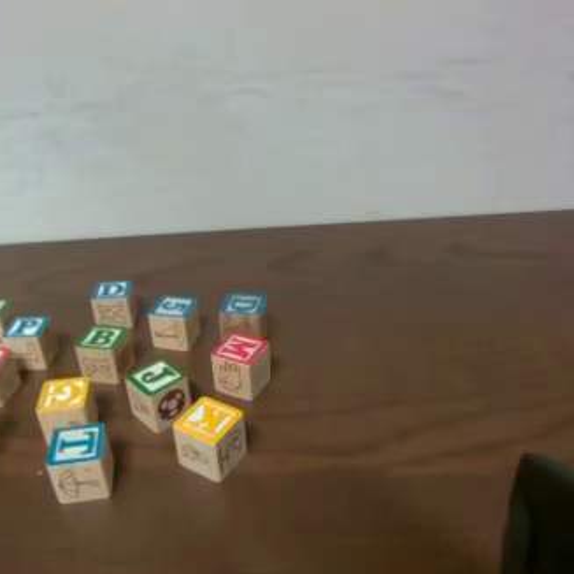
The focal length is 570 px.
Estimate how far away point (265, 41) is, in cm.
52.6
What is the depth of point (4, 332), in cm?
42.6
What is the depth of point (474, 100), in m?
0.535
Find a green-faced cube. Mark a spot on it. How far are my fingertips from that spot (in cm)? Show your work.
Where the fingertips would meet: at (203, 522), depth ≈ 9.5 cm
Green-faced cube: at (158, 388), depth ≈ 35.0 cm
Forward = object depth − fingertip depth = 35.0 − 9.5 = 25.5 cm
Right of the fingertips ≈ -2.8 cm
Down from the fingertips ≈ 1.1 cm
Distance = √(forward² + right² + down²) = √(25.5² + (-2.8)² + 1.1²) = 25.7 cm
